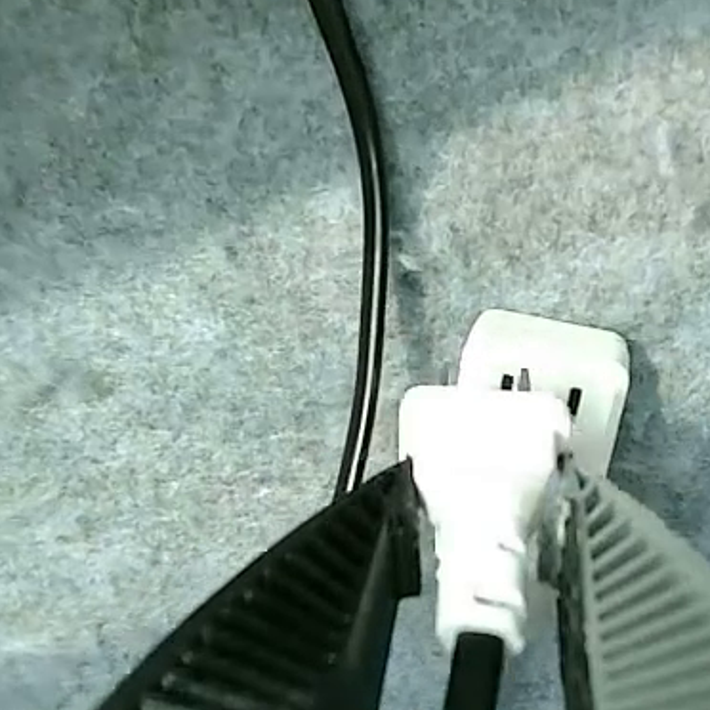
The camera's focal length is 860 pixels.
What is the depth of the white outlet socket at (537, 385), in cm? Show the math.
Actual size ≈ 3.1 cm
Edges: (461, 367), (622, 407)
Apparent size = sqrt((622 - 461)^2 + (407 - 367)^2) = 166 px
Depth = focal length * actual size / apparent size = 860 * 3.1 / 166 = 16.1 cm
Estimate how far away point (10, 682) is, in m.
0.20
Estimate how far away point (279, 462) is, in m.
0.18
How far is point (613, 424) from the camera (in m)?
0.16
